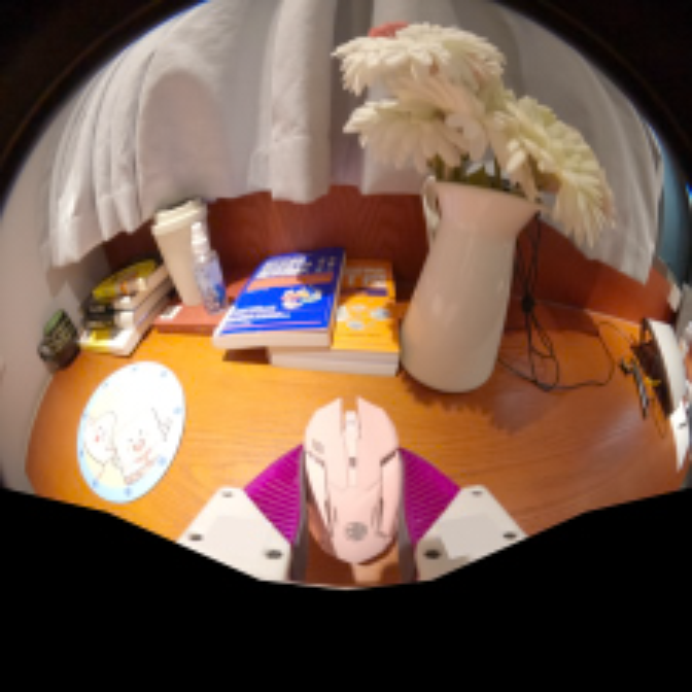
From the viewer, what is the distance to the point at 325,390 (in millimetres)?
295

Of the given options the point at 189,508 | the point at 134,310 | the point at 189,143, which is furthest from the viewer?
the point at 134,310

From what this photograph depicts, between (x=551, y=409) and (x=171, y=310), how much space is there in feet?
1.89

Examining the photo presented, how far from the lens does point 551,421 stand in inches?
9.71

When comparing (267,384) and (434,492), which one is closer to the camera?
(434,492)

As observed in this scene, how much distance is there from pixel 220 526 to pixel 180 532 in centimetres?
18.2

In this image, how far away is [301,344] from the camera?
0.946 ft

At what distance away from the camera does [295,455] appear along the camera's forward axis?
131 millimetres

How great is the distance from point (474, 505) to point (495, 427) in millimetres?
204

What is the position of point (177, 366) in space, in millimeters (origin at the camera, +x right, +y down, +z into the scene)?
(-233, 29, 319)

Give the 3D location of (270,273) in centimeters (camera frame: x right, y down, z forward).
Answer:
(-11.6, -10.9, 39.0)

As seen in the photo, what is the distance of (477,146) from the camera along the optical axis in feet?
0.35

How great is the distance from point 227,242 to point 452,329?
1.312 feet

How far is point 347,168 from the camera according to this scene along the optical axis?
307mm

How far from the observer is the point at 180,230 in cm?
28.8

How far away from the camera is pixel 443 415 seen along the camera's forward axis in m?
0.27

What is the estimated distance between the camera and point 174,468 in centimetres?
21.5

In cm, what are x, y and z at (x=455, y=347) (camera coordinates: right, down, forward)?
(10.8, 0.2, 25.3)

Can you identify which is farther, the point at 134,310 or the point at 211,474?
the point at 134,310

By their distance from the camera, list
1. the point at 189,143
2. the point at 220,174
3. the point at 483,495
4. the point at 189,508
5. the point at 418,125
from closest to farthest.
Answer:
1. the point at 483,495
2. the point at 418,125
3. the point at 189,508
4. the point at 189,143
5. the point at 220,174

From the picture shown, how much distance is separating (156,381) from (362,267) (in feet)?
1.15

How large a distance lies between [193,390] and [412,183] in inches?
14.36

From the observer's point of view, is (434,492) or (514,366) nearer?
(434,492)
